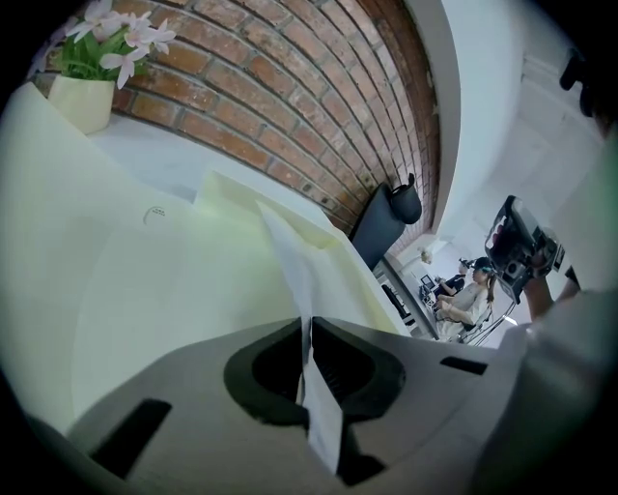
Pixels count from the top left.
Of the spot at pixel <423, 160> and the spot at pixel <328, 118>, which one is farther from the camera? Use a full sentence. Given the spot at pixel <328, 118> and the spot at pixel <423, 160>, the farther one from the lens is the spot at pixel <423, 160>.
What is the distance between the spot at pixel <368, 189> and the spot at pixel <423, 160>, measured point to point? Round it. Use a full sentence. Taking depth into account, the spot at pixel <368, 189> and the spot at pixel <423, 160> are 41cm apart.
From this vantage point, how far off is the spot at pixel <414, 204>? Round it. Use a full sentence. In camera coordinates, the spot at pixel <414, 204> has a depth of 66cm.
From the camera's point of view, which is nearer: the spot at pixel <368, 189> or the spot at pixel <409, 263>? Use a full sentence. For the spot at pixel <368, 189> versus the spot at pixel <409, 263>, closer to the camera is the spot at pixel <368, 189>.
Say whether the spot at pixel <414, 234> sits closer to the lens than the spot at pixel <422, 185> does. nope
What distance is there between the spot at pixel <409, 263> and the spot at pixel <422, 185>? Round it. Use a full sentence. Between the spot at pixel <409, 263> and the spot at pixel <422, 185>, the distance is 62cm.
